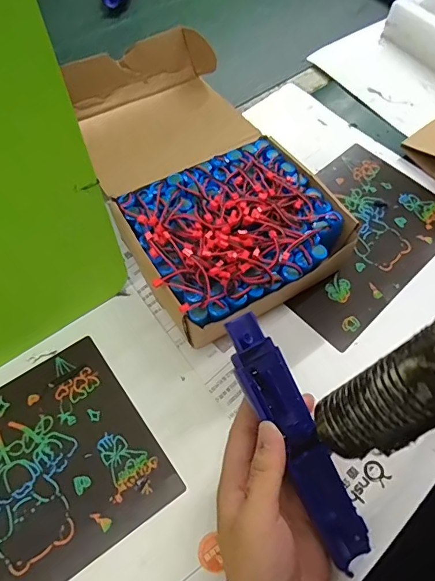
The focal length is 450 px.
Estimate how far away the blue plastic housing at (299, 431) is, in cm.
29.6
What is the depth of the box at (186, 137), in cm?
42.6
